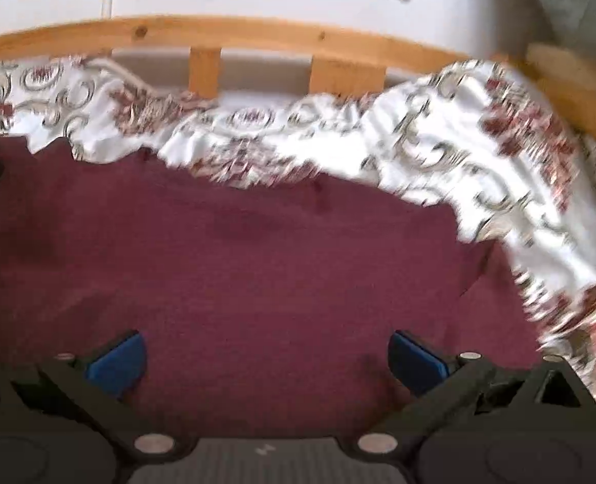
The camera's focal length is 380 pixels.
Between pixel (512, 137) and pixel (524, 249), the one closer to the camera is pixel (524, 249).
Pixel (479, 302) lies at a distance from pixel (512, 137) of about 9.0 inches.
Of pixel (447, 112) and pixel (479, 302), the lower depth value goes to pixel (479, 302).
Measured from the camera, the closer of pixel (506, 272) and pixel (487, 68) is pixel (506, 272).
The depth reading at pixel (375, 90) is 22.4 inches.
